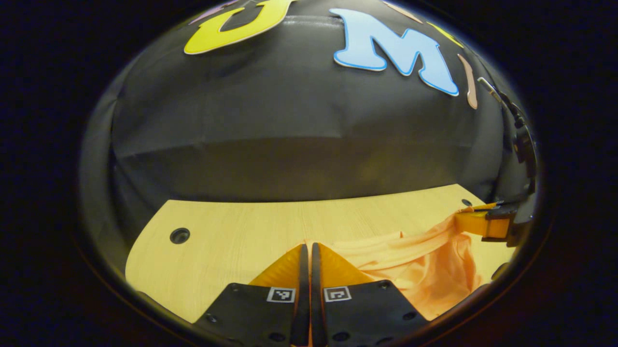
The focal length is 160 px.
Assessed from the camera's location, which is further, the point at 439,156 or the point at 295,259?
the point at 439,156

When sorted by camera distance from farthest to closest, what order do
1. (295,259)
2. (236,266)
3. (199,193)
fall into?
(199,193)
(236,266)
(295,259)

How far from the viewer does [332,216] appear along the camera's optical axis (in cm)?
33.8

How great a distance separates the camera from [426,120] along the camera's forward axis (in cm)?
29.8

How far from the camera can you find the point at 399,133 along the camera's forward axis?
0.33 metres

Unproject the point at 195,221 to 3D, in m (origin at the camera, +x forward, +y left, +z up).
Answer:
(0.283, 0.272, -0.119)

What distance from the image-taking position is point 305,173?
1.158 ft

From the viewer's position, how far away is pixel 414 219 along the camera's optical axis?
1.017ft

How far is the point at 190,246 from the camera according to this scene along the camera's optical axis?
214mm

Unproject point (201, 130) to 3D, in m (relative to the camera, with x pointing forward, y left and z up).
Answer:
(0.273, 0.243, 0.121)

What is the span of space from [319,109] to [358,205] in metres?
0.28

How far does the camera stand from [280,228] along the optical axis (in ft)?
0.98

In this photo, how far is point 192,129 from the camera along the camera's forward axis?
0.27m

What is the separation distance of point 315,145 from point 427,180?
40.8 centimetres

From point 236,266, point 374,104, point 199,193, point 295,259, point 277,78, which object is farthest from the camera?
point 199,193

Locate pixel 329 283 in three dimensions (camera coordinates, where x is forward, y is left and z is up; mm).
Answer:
(72, -12, -73)

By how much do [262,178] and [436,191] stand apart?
22.77 inches

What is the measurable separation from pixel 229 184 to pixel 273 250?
0.21 metres

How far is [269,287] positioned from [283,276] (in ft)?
0.07

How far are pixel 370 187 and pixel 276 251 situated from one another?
29.4cm

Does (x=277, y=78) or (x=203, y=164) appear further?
(x=203, y=164)

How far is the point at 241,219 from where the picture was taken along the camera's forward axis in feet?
1.02
